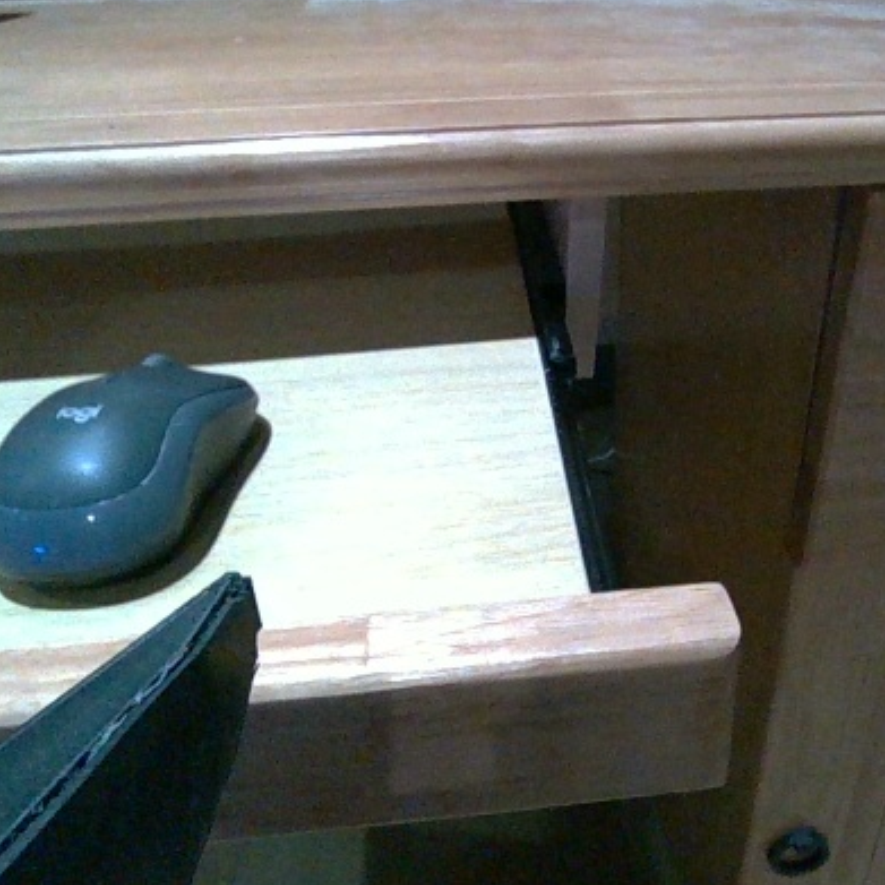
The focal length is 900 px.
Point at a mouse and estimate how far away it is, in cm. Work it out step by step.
Location: (118, 474)
Endpoints: (27, 415), (186, 523)
Size in the image = √((186 − 27)² + (523 − 415)²) = 192 px
Physical size ≈ 5.0 cm
Depth = focal length × physical size ÷ size in the image = 900 × 5.0 ÷ 192 = 23.4 cm
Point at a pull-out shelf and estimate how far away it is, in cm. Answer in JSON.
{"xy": [453, 492], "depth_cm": 25.5}
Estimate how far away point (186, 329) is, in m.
0.342
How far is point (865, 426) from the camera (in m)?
0.407
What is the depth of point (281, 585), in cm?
22.4
